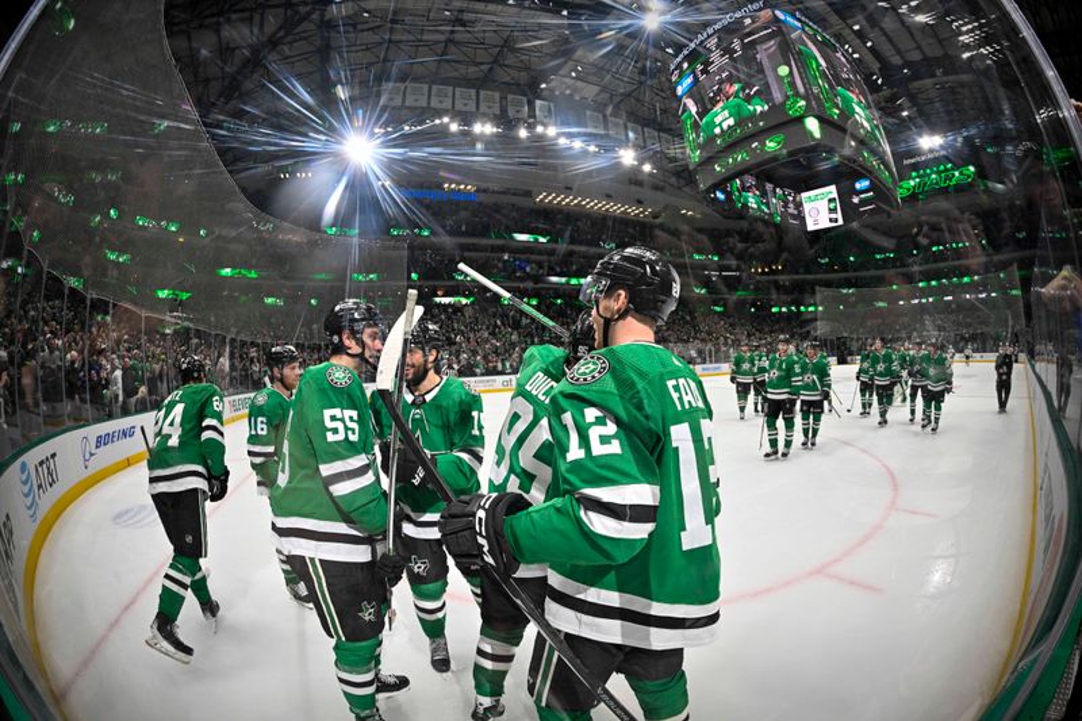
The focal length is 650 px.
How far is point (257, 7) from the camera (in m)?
2.811
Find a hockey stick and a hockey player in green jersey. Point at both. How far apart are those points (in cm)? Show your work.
Hockey stick: pixel (398, 382), depth: about 261.6 cm
Hockey player in green jersey: pixel (340, 507), depth: about 298.4 cm
Gap in the image plane: about 68.9 cm
Depth gap = 298.4 - 261.6 = 36.8 cm
Total distance = sqrt(gap in the image plane^2 + depth gap^2) = sqrt(68.9^2 + 36.8^2) = 78.1 cm
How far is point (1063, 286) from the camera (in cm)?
227.2
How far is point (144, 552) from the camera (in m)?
2.605
